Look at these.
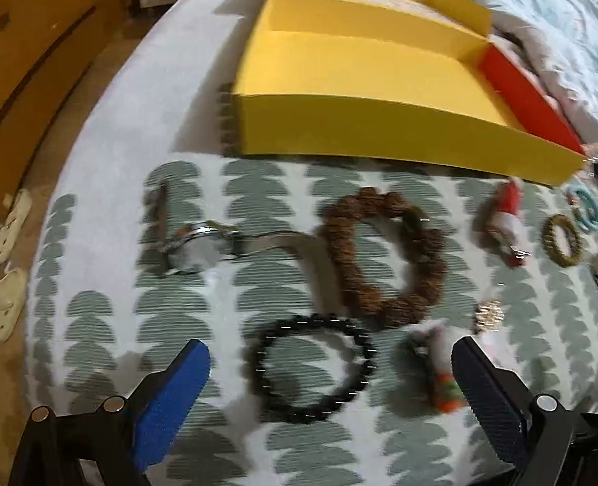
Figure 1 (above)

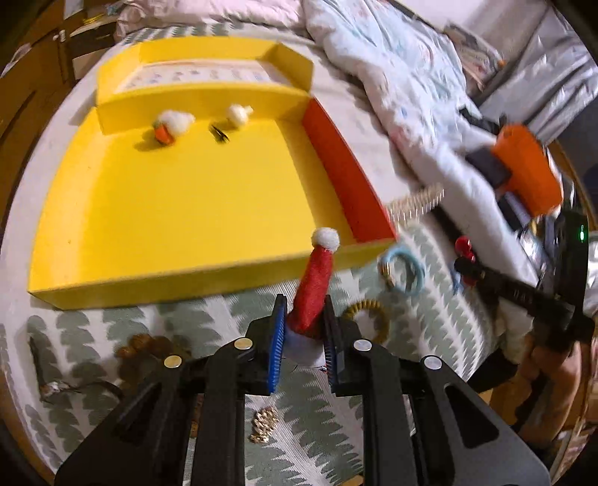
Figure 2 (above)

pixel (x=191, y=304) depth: 19 centimeters
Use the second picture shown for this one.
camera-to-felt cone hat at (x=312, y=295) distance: 11 centimeters
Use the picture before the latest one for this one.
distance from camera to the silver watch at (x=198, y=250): 17 centimeters
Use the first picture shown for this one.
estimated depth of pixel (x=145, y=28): 107 centimeters
